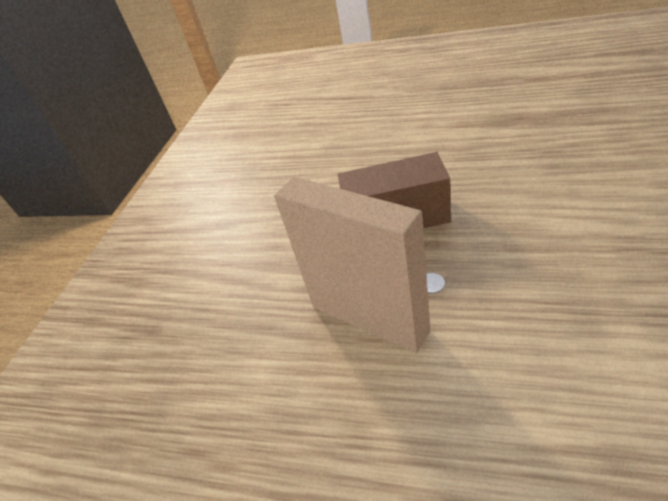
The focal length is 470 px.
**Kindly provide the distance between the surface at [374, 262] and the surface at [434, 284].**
5.1 in

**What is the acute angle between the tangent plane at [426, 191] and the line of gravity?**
0 degrees

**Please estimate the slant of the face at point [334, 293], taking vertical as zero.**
0 degrees

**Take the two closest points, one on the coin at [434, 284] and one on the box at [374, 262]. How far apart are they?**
1.5 in

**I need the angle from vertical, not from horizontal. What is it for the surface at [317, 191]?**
90 degrees

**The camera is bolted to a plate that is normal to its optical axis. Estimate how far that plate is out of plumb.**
44 degrees

